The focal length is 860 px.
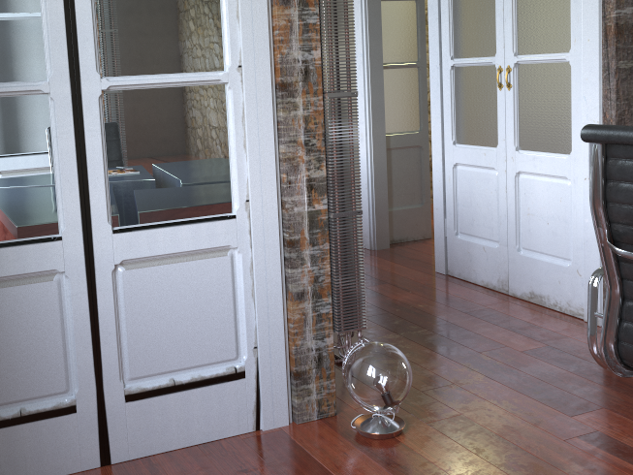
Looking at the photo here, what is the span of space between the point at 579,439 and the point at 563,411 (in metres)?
0.22

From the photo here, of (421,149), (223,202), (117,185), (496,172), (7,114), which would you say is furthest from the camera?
(421,149)

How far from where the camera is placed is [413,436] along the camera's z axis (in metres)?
2.80

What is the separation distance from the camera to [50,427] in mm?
2559

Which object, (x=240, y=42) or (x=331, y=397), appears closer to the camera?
(x=240, y=42)

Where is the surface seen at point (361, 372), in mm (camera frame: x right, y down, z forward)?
(137, 420, 2730)

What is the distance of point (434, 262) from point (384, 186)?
25.2 inches

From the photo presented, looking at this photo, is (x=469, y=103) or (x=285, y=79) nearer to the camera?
(x=285, y=79)

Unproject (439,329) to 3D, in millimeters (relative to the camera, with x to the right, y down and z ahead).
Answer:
(543, 403, 3885)

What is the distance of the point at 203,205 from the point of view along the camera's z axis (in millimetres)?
2683

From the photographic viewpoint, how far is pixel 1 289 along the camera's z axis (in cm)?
244

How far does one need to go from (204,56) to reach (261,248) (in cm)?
64

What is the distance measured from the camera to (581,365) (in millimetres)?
3378

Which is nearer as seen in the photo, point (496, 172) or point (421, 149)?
point (496, 172)

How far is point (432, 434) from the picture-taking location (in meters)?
2.81

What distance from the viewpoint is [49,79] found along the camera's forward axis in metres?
2.39

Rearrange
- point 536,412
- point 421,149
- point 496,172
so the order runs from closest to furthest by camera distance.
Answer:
1. point 536,412
2. point 496,172
3. point 421,149

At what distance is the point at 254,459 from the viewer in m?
2.67

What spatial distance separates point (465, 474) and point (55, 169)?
1.48 metres

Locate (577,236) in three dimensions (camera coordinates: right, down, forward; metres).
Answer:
(1.15, -0.01, 3.89)

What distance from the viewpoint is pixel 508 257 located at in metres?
4.34

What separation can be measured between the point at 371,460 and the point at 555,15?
2.23 meters

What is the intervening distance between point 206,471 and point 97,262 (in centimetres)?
71
